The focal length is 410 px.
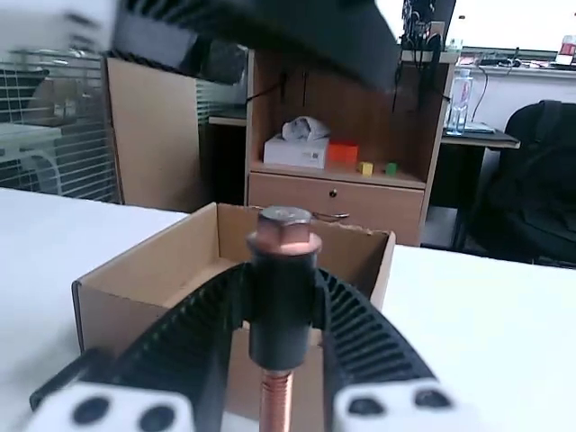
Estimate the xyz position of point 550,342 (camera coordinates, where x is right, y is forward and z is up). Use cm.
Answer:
(16.5, 25.4, -8.2)

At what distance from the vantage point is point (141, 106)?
888 millimetres

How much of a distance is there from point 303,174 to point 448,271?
63.2 cm

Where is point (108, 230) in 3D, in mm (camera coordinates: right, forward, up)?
(-167, 386, -20)

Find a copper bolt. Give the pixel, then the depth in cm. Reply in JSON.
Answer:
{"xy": [283, 229], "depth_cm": 11.1}

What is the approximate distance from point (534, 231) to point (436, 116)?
492 mm

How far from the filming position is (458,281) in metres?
0.321

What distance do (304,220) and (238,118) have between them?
1148 millimetres

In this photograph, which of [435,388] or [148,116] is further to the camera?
[148,116]

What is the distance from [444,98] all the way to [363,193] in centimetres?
27.3

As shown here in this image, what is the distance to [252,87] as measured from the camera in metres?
0.916

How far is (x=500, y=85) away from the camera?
1406 millimetres

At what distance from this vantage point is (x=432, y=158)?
93.3 cm

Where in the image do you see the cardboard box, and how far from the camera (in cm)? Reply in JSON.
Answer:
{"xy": [118, 301], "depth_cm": 20.0}

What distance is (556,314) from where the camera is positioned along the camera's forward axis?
0.929 feet

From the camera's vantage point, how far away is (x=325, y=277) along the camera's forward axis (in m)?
0.126

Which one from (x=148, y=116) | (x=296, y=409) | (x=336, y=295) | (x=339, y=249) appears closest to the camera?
(x=336, y=295)

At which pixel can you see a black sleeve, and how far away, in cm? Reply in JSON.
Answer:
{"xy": [283, 310], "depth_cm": 11.6}

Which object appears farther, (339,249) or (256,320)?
(339,249)

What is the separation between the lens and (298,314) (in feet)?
0.386
